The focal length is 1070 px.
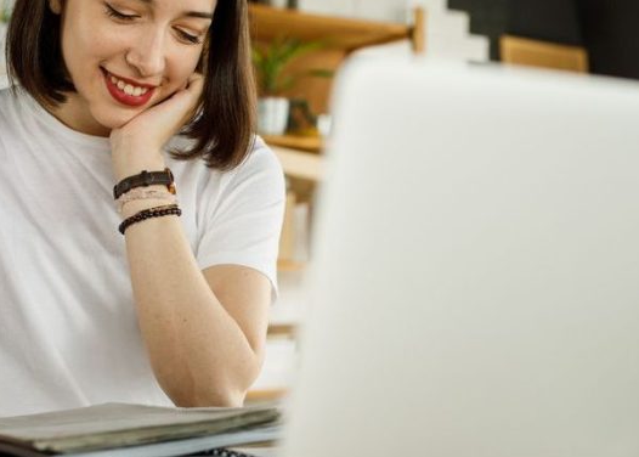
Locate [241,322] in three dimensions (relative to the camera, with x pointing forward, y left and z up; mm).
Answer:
(1296, 94, -113)

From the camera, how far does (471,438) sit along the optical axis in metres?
0.47

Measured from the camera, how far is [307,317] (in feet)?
1.37

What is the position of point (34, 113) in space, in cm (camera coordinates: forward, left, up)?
(142, 37, 15)

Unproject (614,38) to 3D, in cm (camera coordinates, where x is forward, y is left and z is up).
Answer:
(421, -117, 75)

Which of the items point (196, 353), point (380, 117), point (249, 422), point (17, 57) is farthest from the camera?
point (17, 57)

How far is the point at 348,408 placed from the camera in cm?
44

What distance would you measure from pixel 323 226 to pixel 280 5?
322 centimetres

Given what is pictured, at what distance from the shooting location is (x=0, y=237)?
4.43ft

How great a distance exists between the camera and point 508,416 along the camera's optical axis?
18.7 inches

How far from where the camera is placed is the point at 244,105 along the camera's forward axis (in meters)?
1.47

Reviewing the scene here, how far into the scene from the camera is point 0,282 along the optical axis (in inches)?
53.1

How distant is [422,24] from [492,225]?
3.32 m

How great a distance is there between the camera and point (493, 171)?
44 cm

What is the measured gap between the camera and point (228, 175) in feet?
4.73

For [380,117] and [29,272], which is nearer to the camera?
[380,117]

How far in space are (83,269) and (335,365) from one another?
976 millimetres

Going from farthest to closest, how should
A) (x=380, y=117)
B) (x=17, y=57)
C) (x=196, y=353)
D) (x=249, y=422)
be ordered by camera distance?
1. (x=17, y=57)
2. (x=196, y=353)
3. (x=249, y=422)
4. (x=380, y=117)

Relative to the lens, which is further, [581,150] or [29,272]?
[29,272]

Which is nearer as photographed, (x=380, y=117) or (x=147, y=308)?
(x=380, y=117)

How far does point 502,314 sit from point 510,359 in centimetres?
2

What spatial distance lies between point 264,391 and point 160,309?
223 centimetres

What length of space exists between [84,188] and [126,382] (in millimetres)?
255
